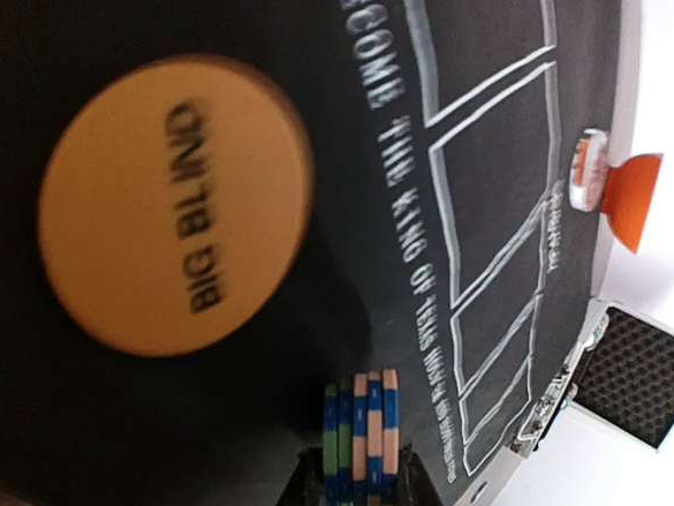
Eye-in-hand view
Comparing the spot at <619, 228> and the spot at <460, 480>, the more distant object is the spot at <619, 228>.
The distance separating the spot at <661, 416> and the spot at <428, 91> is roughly 70 cm.
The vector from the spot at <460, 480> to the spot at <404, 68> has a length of 32 cm.
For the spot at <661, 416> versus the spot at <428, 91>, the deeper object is the spot at <661, 416>.
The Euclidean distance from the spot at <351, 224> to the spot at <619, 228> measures 37 cm.
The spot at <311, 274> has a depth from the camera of 9 cm.
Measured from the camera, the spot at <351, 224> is 9 cm away.
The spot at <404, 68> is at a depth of 9 cm.
